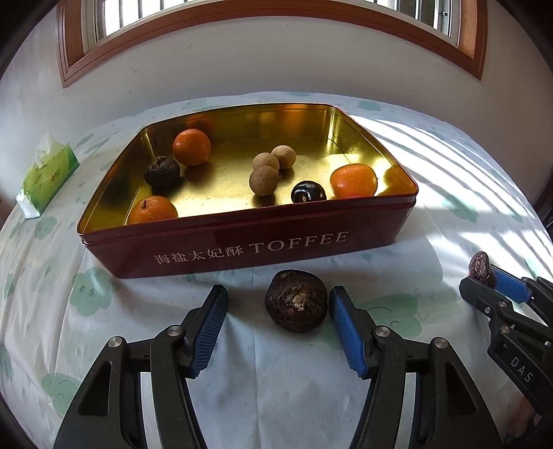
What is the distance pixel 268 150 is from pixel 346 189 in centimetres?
11.7

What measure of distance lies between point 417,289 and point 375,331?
0.256 feet

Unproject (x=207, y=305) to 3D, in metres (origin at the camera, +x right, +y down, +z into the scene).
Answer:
(-0.034, 0.035, 0.095)

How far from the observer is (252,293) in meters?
0.13

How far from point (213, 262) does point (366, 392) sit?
12.1 centimetres

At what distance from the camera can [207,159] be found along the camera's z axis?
223mm

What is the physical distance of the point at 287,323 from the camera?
0.10m

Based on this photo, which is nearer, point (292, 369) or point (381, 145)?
point (292, 369)

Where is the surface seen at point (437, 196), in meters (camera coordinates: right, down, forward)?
(0.183, -0.043, 0.191)

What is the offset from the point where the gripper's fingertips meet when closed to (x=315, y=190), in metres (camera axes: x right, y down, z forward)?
(0.029, -0.067, 0.025)

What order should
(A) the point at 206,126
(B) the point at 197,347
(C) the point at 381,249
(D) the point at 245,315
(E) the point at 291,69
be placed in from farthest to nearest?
(E) the point at 291,69 → (A) the point at 206,126 → (C) the point at 381,249 → (D) the point at 245,315 → (B) the point at 197,347

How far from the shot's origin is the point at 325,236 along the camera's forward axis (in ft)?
0.41

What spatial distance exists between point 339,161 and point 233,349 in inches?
8.22

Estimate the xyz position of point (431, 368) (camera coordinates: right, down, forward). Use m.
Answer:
(0.055, 0.048, 0.049)

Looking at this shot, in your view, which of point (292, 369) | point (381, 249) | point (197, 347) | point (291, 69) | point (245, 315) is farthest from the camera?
point (291, 69)

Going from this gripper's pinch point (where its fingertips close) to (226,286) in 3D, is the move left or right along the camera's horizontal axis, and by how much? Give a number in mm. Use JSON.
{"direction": "left", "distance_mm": 32}

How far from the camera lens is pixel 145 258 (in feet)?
0.37

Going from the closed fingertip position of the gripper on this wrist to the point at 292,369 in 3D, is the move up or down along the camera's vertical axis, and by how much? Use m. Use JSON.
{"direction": "down", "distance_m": 0.038}

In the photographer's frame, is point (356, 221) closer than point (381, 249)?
Yes

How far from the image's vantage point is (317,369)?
0.316 feet

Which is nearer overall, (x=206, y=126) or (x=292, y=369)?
(x=292, y=369)

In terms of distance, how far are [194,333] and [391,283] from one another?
12.5 cm

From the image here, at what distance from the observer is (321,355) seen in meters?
0.10

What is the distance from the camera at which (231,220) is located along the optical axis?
0.10m

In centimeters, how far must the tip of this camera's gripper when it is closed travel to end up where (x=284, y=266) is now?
1.7

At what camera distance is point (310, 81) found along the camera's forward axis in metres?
0.48

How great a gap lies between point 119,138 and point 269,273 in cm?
41.8
